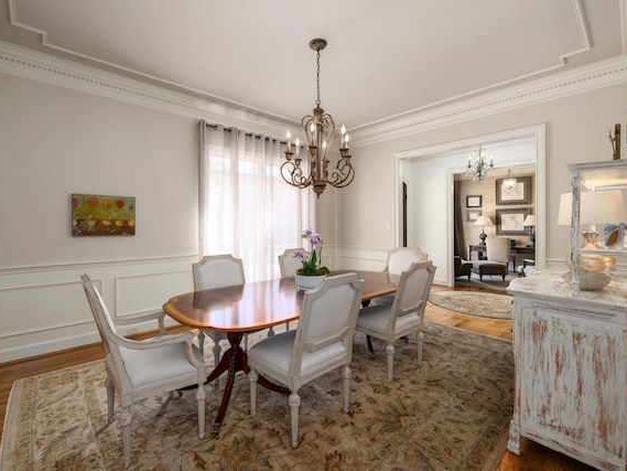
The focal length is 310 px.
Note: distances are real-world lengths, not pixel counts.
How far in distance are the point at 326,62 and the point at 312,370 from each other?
109 inches

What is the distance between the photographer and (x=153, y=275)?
367 cm

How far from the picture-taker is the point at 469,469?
1.64 meters

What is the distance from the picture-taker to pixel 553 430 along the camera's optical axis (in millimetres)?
1671

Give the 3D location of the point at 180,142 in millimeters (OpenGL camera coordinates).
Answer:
(-1666, 1152, -3865)

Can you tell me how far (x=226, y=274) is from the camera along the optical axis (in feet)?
9.89

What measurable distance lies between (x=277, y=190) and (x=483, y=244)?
6.13m

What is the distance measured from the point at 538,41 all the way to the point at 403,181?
12.6 feet

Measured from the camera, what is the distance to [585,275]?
1.70 m

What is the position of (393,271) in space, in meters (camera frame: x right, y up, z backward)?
(0.94, -0.43, -3.72)

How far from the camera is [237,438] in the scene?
1813 mm

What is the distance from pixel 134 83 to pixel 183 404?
10.9ft

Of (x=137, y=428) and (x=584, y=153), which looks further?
(x=584, y=153)

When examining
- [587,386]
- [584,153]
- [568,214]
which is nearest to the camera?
[587,386]

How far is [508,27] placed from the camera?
262 cm

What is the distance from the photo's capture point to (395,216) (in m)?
5.08

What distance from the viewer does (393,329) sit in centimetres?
252

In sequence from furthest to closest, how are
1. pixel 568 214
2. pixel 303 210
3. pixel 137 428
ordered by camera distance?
pixel 303 210
pixel 568 214
pixel 137 428

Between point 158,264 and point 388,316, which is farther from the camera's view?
point 158,264

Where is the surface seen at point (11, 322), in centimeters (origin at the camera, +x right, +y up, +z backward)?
(-280, -81, -282)

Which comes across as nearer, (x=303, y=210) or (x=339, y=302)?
(x=339, y=302)

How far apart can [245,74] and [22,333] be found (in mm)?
3342

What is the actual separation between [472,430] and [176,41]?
12.0 feet
